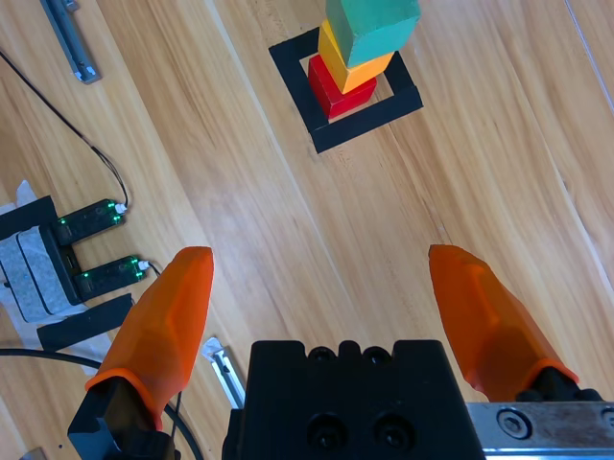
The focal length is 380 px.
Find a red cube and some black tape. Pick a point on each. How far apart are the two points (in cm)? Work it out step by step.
Red cube: at (336, 103), depth ≈ 29.9 cm
Black tape: at (327, 134), depth ≈ 33.0 cm
Offset in the image plane ≈ 1.8 cm
Depth offset = 33.0 − 29.9 = 3.1 cm
Distance = √(offset in the image plane² + depth offset²) = √(1.8² + 3.1²) = 3.6 cm
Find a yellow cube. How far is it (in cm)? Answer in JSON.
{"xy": [348, 79], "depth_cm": 25.8}
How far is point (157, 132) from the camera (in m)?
0.327
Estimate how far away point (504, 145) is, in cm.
33.2
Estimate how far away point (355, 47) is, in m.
0.214
